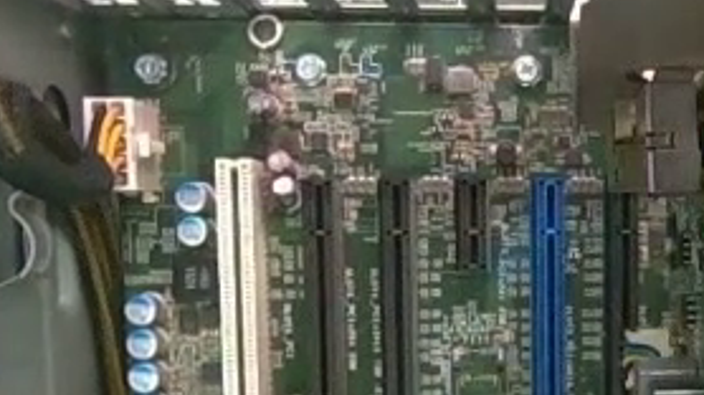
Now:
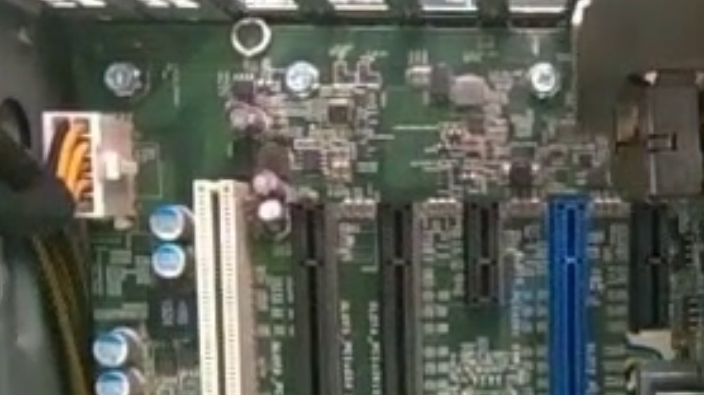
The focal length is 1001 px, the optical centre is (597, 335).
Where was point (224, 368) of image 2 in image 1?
[242, 326]
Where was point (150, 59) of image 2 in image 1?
[175, 51]
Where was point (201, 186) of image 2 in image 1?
[222, 163]
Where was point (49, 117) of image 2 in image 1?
[88, 102]
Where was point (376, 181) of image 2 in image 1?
[376, 160]
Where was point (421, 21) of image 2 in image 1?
[417, 17]
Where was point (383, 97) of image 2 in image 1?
[383, 85]
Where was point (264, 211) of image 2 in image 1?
[278, 186]
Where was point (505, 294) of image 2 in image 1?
[492, 262]
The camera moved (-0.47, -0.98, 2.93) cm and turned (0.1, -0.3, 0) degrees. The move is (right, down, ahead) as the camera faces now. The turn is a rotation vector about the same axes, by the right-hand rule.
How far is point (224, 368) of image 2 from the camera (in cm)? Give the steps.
Same point in image 1: (242, 326)
Lens distortion: small
With the camera's turn undone = (242, 326) rotated by (-0.1, 0.3, 0) degrees = (248, 328)
Shift in y = 328 - 368 = -40 px
Pixels from centre = 328 - 335 = -7 px
Depth = (focal length · move down - pixels from centre · move ahead) / shift = (1001 · (-0.98) - (-7) · 2.93) / (-40) = (-980.98 - (-20.51)) / (-40) = -960.47 / (-40) = 24.0 cm
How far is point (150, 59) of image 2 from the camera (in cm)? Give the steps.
Same point in image 1: (175, 51)
Lens distortion: small
With the camera's turn undone = (175, 51) rotated by (-0.1, 0.3, 0) degrees = (181, 54)
Shift in x = 181 - 150 = 31 px
Pixels from centre = 181 - 597 = -416 px
Depth = (focal length · move right - pixels from centre · move ahead) / shift = (1001 · (-0.47) - (-416) · 2.93) / 31 = (-470.47 - (-1218.88)) / 31 = 748.41 / 31 = 24.1 cm
